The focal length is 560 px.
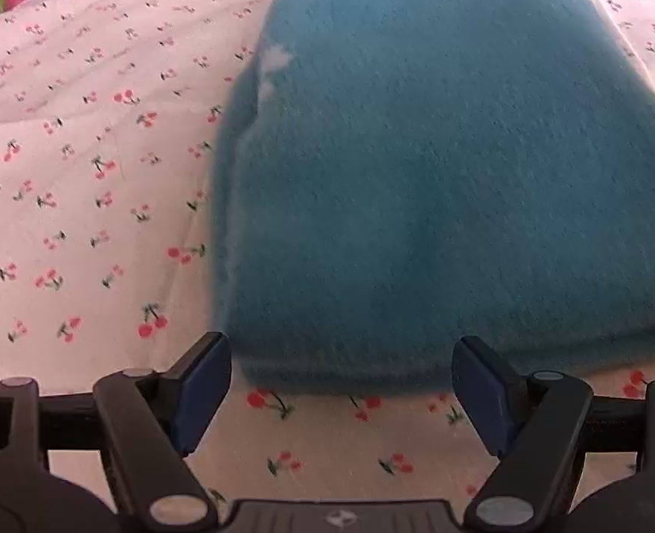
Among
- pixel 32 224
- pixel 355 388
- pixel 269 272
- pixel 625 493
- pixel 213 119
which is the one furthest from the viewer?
pixel 213 119

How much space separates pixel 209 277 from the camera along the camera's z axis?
0.798 ft

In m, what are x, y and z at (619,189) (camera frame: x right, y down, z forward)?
(0.112, -0.028, 0.191)

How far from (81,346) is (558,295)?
195 millimetres

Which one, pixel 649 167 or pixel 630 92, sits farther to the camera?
pixel 630 92

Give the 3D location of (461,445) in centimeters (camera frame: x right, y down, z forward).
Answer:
(5.0, 6.8, 19.7)

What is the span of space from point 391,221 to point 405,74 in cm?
7.8

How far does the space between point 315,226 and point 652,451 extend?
0.472 ft

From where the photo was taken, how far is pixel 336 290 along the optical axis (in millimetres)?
179

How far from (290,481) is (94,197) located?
193 mm

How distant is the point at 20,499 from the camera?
5.9cm

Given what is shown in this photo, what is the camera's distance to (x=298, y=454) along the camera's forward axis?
0.627 ft

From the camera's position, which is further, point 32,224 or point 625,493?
point 32,224

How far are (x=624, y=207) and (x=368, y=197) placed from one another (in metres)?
0.099

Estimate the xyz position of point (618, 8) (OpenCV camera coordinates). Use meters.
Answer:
(0.250, -0.215, 0.390)

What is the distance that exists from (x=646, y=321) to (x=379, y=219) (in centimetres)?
10.6

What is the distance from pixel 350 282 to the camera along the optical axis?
18.2 cm

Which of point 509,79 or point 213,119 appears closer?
point 509,79

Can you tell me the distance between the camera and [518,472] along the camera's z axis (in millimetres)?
69

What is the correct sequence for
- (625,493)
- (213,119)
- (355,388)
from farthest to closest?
(213,119)
(355,388)
(625,493)

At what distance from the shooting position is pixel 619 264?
175 millimetres

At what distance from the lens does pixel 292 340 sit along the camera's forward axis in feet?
0.559

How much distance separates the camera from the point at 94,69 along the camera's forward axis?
0.365 metres
